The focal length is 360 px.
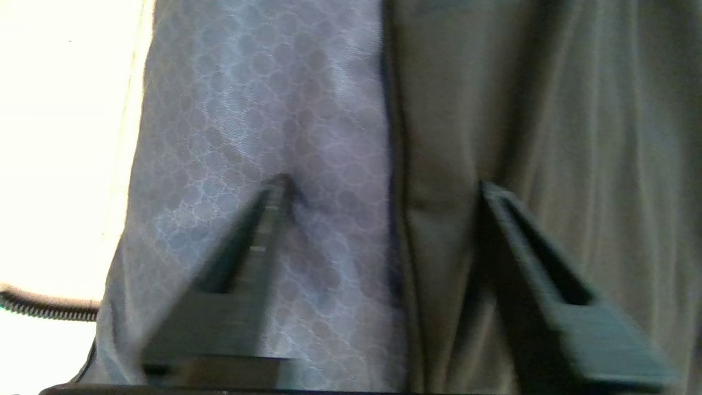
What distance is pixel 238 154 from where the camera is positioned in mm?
120

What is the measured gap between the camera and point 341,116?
11.3 centimetres

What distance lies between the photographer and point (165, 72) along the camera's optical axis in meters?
0.12

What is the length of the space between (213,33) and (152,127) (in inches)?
1.55

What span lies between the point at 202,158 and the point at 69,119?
0.65 metres

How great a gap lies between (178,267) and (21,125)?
0.68 metres

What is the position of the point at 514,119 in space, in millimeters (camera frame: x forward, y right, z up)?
(103, 47, 24)

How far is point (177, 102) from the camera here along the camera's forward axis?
0.12 meters

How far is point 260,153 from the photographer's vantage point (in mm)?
119

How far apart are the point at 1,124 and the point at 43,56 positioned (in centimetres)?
12.6

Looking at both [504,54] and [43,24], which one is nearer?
[504,54]

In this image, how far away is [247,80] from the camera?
11.9 centimetres

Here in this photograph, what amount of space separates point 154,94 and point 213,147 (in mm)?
31

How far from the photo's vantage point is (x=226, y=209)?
0.396 ft

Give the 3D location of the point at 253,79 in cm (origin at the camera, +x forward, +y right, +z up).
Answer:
(11.8, -3.3, 4.1)

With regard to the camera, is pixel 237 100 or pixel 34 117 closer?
pixel 237 100

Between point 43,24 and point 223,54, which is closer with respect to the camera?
point 223,54

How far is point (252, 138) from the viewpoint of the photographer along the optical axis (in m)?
0.12

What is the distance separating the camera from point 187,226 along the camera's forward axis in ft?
0.40

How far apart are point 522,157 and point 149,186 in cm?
12.4

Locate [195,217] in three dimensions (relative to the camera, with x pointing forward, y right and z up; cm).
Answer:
(12.2, -5.4, -0.5)
